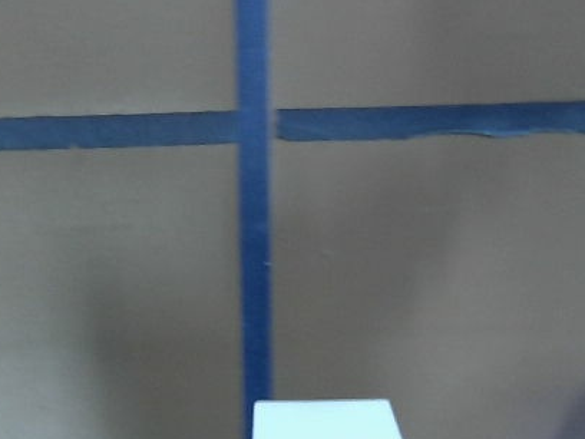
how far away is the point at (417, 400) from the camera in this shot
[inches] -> 9.0 in.
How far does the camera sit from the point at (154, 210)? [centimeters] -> 21.9 cm.
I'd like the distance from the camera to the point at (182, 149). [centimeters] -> 21.8 cm.
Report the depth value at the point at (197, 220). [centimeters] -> 22.0 cm.
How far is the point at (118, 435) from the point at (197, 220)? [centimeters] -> 8.2 cm.
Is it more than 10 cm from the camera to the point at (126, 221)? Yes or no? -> Yes.
